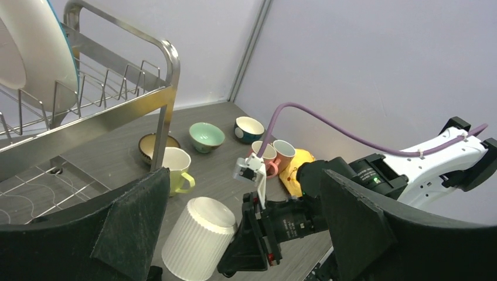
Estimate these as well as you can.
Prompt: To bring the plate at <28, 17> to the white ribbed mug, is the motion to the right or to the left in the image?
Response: Right.

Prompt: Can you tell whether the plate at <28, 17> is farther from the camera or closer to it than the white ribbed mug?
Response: Closer.

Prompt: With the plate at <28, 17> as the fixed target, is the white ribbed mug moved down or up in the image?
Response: Up.

